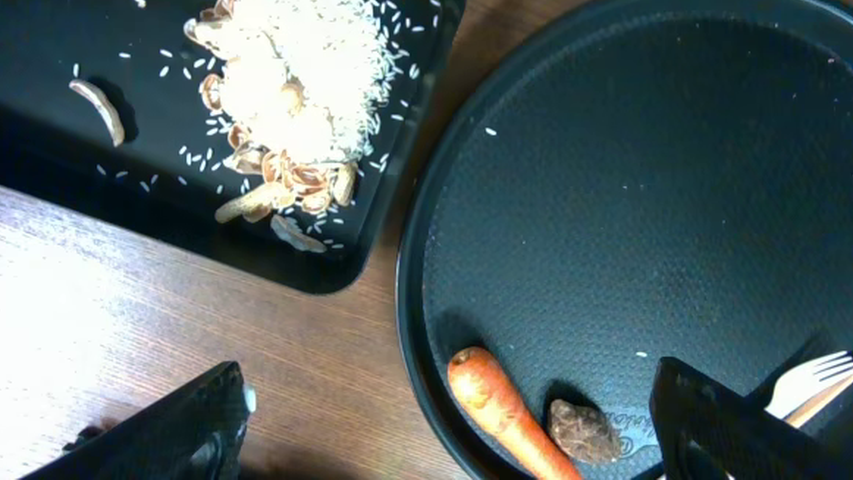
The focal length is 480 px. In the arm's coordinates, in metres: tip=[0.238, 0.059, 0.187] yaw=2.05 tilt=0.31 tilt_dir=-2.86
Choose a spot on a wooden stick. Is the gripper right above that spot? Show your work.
Wooden stick: pixel (819, 401)
Going straight down, the gripper lands at: (431, 224)
Error right in the picture ≈ 0.265 m
Error up in the picture ≈ -0.122 m
Picture right, in the arm's axes = (cos(yaw), sin(yaw)) = (cos(2.05), sin(2.05)) = (-0.461, 0.887)
Picture up, in the arm's axes = (-sin(yaw), cos(yaw)) = (-0.887, -0.461)
Move = error right × picture right + error up × picture up = 0.265 × (-0.461, 0.887) + (-0.122) × (-0.887, -0.461) = (-0.014, 0.291) m
Target = tip + move = (0.238, 0.059) + (-0.014, 0.291) = (0.224, 0.350) m
Length of the move = √((-0.014)² + 0.291²) = 0.291 m
Lined up (within 0.02 m)? 0.291 ≥ 0.02, so no
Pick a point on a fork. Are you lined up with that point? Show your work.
Fork: pixel (825, 370)
Going straight down, the gripper lands at: (431, 224)
Error right in the picture ≈ 0.269 m
Error up in the picture ≈ -0.101 m
Picture right, in the arm's axes = (cos(yaw), sin(yaw)) = (cos(2.05), sin(2.05)) = (-0.461, 0.887)
Picture up, in the arm's axes = (-sin(yaw), cos(yaw)) = (-0.887, -0.461)
Move = error right × picture right + error up × picture up = 0.269 × (-0.461, 0.887) + (-0.101) × (-0.887, -0.461) = (-0.034, 0.285) m
Target = tip + move = (0.238, 0.059) + (-0.034, 0.285) = (0.204, 0.344) m
Length of the move = √((-0.034)² + 0.285²) = 0.287 m
Lined up (within 0.02 m)? 0.287 ≥ 0.02, so no
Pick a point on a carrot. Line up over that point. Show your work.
Carrot: pixel (486, 394)
Going straight down, the gripper lands at: (431, 224)
Error right in the picture ≈ 0.032 m
Error up in the picture ≈ -0.095 m
Picture right, in the arm's axes = (cos(yaw), sin(yaw)) = (cos(2.05), sin(2.05)) = (-0.461, 0.887)
Picture up, in the arm's axes = (-sin(yaw), cos(yaw)) = (-0.887, -0.461)
Move = error right × picture right + error up × picture up = 0.032 × (-0.461, 0.887) + (-0.095) × (-0.887, -0.461) = (0.070, 0.072) m
Target = tip + move = (0.238, 0.059) + (0.070, 0.072) = (0.308, 0.131) m
Length of the move = √(0.070² + 0.072²) = 0.100 m
Already lined up (within 0.02 m)? 0.100 ≥ 0.02, so no
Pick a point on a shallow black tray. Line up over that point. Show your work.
Shallow black tray: pixel (65, 19)
Going straight down, the gripper lands at: (431, 224)
Error right in the picture ≈ -0.198 m
Error up in the picture ≈ 0.111 m
Picture right, in the arm's axes = (cos(yaw), sin(yaw)) = (cos(2.05), sin(2.05)) = (-0.461, 0.887)
Picture up, in the arm's axes = (-sin(yaw), cos(yaw)) = (-0.887, -0.461)
Move = error right × picture right + error up × picture up = -0.198 × (-0.461, 0.887) + 0.111 × (-0.887, -0.461) = (-0.007, -0.227) m
Target = tip + move = (0.238, 0.059) + (-0.007, -0.227) = (0.231, -0.168) m
Length of the move = √((-0.007)² + (-0.227)²) = 0.227 m
Already lined up (within 0.02 m)? 0.227 ≥ 0.02, so no
